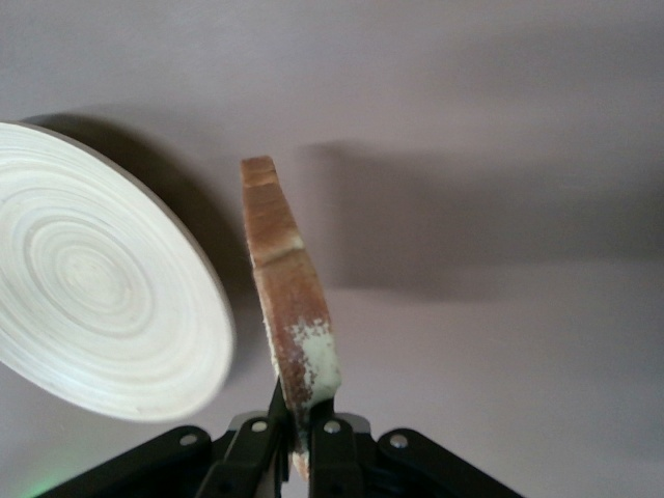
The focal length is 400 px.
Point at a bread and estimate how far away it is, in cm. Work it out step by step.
Location: (286, 280)
Endpoints: (263, 321), (327, 306)
Size in the image = √((327 - 263)² + (321 - 306)²) = 66 px
True size ≈ 1.9 cm
Distance from the camera = focal length · true size / size in the image = 400 · 1.9 / 66 = 11.5 cm
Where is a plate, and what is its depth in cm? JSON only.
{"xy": [100, 311], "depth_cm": 38.4}
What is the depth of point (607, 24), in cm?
21.1
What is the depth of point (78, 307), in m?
0.39
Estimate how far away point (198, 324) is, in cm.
33.9
